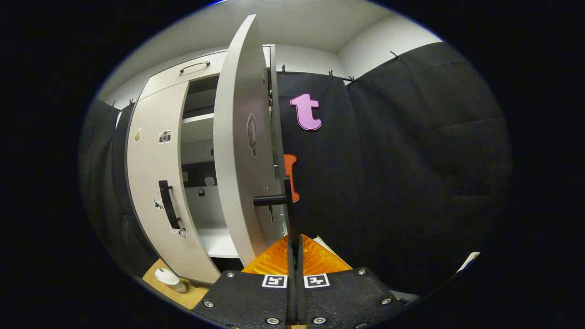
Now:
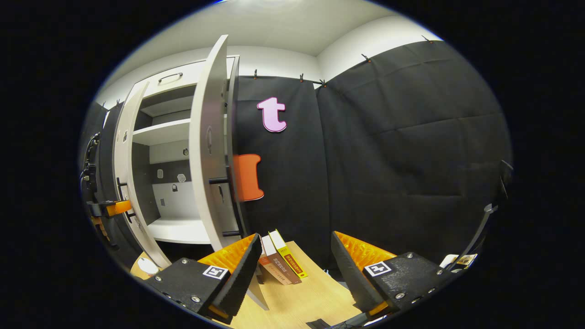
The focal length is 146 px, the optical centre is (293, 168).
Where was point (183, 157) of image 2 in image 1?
[211, 158]
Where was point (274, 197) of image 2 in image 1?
[311, 200]
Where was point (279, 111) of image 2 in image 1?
[313, 108]
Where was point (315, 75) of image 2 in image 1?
[341, 72]
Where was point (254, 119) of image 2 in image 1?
[288, 117]
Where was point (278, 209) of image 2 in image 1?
[314, 213]
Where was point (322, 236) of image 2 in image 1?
[359, 240]
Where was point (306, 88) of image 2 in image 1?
[337, 85]
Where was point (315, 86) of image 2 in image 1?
[345, 83]
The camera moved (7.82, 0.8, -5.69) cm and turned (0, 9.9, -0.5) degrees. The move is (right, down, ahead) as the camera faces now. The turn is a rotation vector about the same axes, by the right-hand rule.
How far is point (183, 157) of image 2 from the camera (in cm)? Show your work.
Same point in image 1: (211, 158)
Lens distortion: too large to triangulate
Estimated depth ≈ 57.4 cm
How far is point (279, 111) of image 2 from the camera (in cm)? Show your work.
Same point in image 1: (313, 108)
Lens distortion: too large to triangulate
Estimated depth ≈ 92.9 cm
